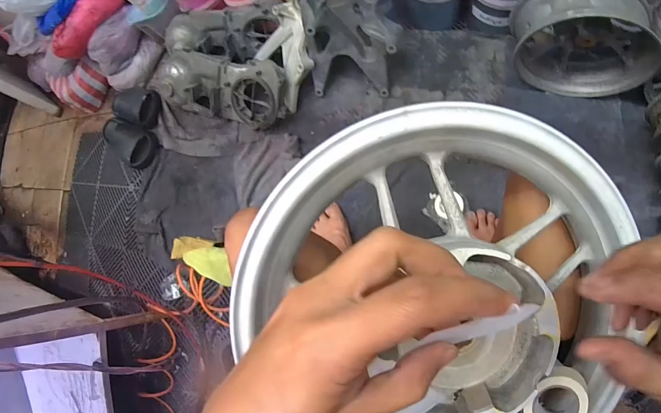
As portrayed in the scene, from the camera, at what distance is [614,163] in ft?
2.255

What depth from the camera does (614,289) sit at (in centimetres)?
11.0

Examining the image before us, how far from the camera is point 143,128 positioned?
100.0cm

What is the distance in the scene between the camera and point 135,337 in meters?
0.963

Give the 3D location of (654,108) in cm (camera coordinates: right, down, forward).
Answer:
(70.6, -22.8, 54.6)

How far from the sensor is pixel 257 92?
0.866 metres

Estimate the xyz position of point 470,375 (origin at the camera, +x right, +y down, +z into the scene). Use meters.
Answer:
(0.108, 0.136, 0.253)

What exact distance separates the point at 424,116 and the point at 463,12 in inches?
30.68

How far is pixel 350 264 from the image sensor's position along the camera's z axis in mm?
153

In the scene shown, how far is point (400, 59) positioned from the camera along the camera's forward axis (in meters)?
0.879

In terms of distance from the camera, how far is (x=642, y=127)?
676mm

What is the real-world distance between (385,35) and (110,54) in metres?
0.884

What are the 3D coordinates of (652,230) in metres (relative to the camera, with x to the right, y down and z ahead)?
(0.768, 0.057, 0.621)

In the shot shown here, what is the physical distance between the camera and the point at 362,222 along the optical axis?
83.4 cm

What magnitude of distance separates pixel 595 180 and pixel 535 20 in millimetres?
534
